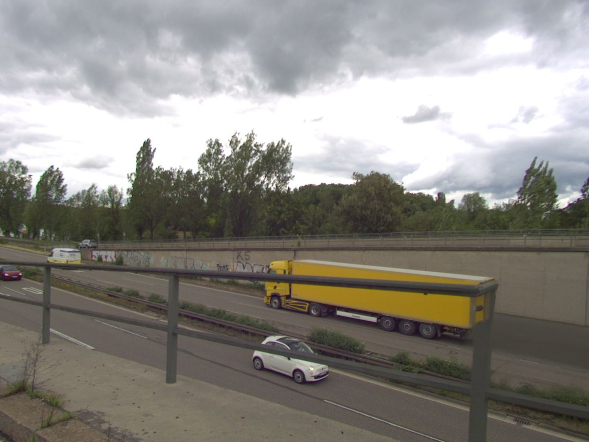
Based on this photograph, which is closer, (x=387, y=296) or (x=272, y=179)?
(x=387, y=296)

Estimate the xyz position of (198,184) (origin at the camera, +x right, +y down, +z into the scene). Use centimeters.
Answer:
(-1502, -564, 6604)

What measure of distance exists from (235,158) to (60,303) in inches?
1456

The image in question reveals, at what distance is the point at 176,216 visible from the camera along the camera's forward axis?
62570 mm

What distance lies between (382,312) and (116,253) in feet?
146

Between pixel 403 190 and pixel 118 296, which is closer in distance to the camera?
pixel 118 296

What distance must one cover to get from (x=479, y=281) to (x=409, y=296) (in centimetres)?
421

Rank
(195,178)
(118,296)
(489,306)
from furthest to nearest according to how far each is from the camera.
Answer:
1. (195,178)
2. (118,296)
3. (489,306)

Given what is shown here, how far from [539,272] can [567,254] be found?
1821mm

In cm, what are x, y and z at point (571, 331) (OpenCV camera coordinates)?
(1713, 673, 2893)

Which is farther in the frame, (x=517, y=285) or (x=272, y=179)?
(x=272, y=179)

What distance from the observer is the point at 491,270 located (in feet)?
104

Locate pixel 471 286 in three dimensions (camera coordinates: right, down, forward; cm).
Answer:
(1019, 367, 2636)

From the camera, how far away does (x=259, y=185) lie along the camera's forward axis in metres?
63.6

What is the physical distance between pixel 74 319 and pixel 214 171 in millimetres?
41607

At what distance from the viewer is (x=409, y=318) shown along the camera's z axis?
2840 centimetres

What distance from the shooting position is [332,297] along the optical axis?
31741 millimetres

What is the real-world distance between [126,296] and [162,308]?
4.60 metres

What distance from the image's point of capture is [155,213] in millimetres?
61037

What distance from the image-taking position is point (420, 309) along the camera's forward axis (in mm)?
28020

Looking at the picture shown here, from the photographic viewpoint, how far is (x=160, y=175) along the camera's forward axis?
6600 cm

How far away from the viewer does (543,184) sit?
44975mm

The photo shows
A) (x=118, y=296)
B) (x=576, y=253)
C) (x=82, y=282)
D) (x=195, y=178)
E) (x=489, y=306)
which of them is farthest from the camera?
(x=195, y=178)
